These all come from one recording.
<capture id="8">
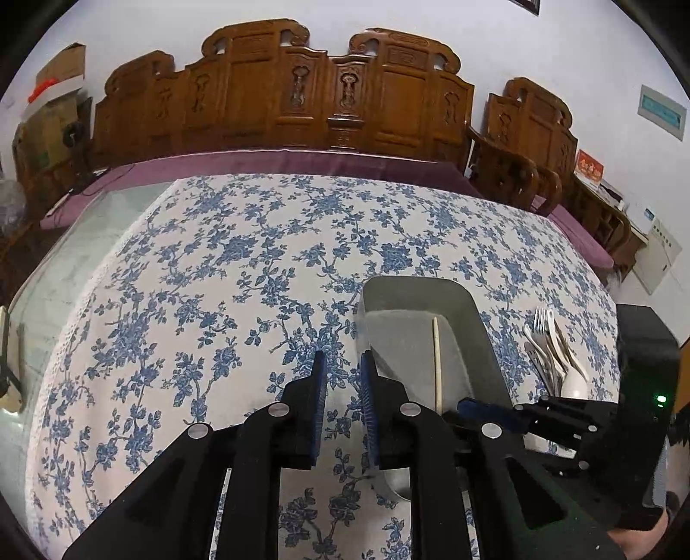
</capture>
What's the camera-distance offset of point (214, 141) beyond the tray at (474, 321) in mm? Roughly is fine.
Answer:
Just about 742 millimeters.
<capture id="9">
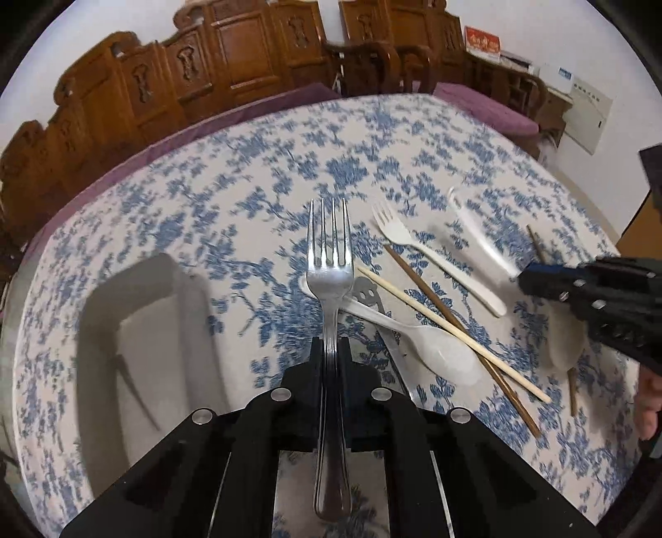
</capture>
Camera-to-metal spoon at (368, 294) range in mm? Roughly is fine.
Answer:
I'd estimate 196 millimeters.
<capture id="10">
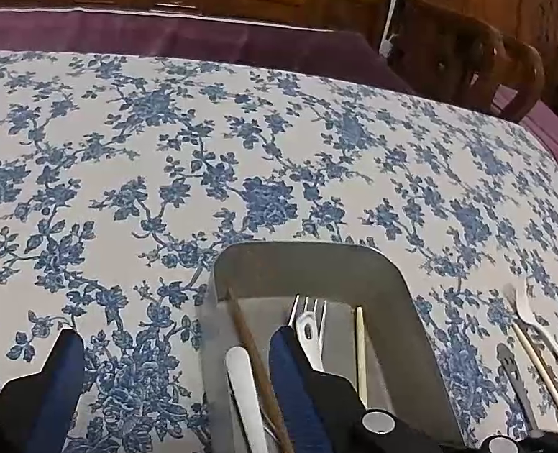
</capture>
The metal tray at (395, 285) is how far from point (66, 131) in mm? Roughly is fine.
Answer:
About 318 millimeters.
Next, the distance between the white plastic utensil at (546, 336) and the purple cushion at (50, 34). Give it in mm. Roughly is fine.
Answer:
Straight line: 997 millimeters.
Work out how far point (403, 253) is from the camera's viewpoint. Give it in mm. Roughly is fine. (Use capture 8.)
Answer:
Close to 389 millimeters.
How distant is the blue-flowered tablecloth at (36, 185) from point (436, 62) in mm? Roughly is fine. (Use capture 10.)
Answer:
Roughly 898 millimeters in a straight line.
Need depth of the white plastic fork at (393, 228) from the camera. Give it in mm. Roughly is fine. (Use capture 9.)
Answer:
The depth is 225 millimeters.
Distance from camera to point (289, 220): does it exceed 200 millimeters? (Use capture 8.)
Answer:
yes
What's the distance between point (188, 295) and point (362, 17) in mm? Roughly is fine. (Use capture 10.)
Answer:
They're about 1158 millimeters apart.
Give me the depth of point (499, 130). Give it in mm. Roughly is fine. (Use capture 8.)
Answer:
Point (499, 130) sits about 998 millimeters away.
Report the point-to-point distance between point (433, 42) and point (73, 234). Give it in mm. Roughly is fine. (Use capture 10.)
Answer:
About 934 millimeters apart.
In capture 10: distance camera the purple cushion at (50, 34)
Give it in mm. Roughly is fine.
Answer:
That's 794 millimeters.
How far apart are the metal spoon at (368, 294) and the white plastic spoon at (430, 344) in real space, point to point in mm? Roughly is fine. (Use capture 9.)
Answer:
Around 63 millimeters.
